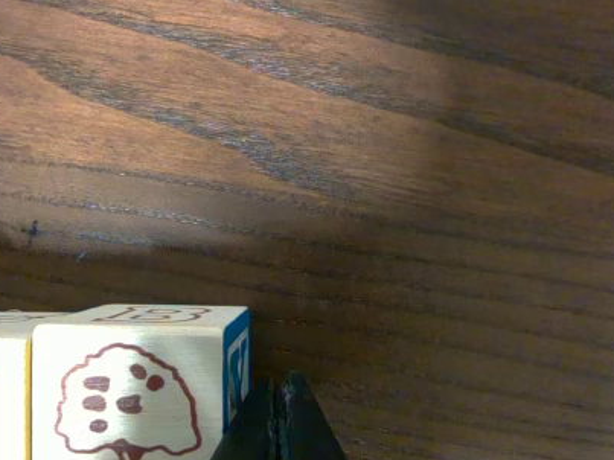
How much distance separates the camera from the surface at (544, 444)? 10.0 centimeters
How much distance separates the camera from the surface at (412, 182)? 10.3 centimeters
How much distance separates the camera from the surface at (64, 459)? 7.1 centimeters
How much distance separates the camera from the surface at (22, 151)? 10.4 centimeters
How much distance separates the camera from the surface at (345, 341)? 10.1 centimeters
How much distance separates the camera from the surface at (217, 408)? 7.2 centimeters
